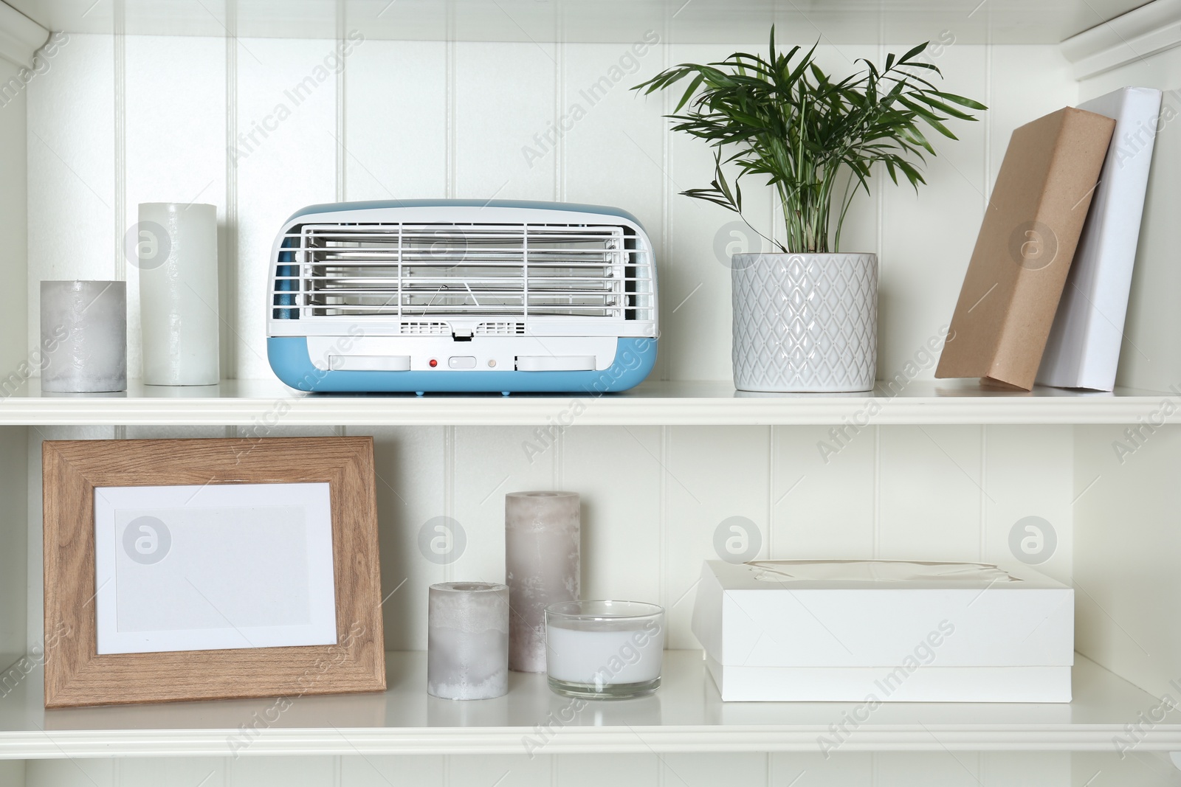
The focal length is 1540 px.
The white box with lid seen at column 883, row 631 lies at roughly 1.08 m from the camera.
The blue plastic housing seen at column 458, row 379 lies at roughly 1.05 m from the camera.
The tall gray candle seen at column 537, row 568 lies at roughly 1.16 m from the camera.
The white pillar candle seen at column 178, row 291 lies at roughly 1.13 m from the camera.
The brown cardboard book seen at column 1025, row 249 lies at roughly 1.09 m from the camera.
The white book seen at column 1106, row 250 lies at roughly 1.08 m from the camera.
